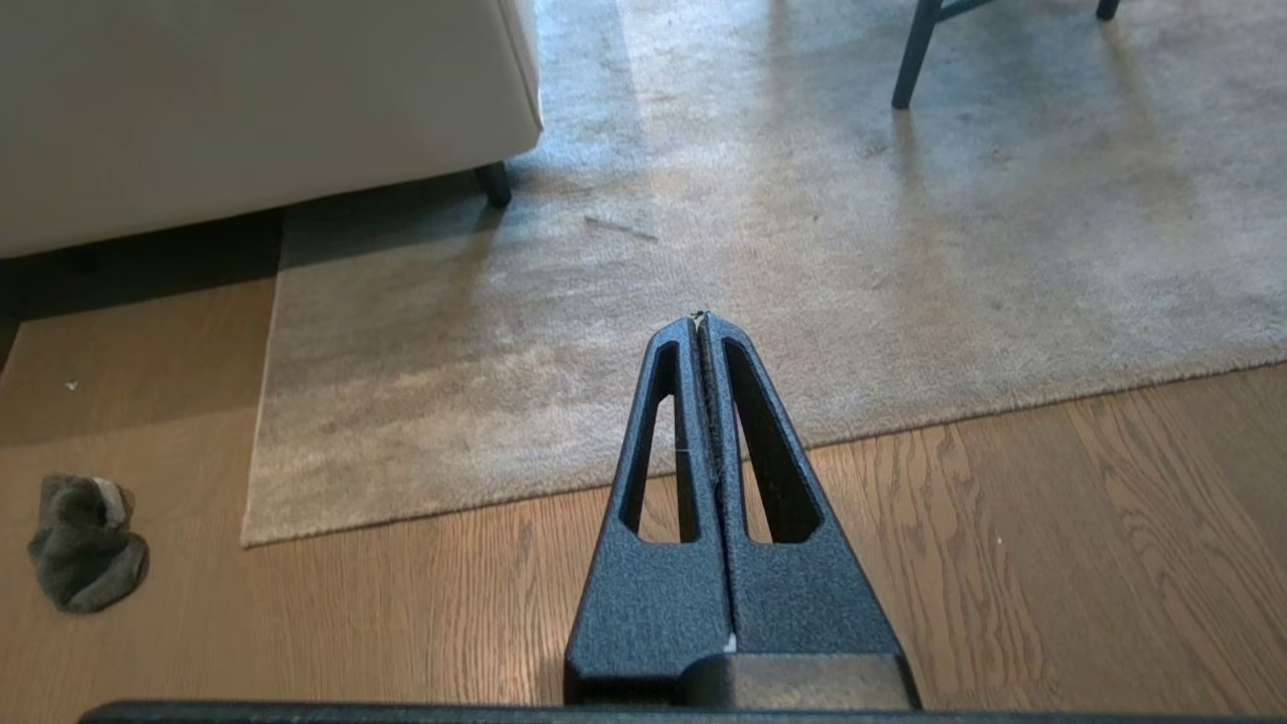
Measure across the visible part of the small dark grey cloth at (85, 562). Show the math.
True span: about 15.4 cm
Opposite edges: (75, 613), (103, 479)
Span in the image = sqrt((103 - 75)^2 + (613 - 479)^2) = 137 px
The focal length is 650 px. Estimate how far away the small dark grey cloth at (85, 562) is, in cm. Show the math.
Distance = focal length * true span / span in the image = 650 * 15.4 / 137 = 73.1 cm
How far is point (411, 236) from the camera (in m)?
0.950
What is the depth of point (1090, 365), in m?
0.763
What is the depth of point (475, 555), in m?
0.742
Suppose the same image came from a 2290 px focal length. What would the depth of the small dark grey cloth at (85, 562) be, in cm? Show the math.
Distance = focal length * true span / span in the image = 2290 * 15.4 / 137 = 257.4 cm
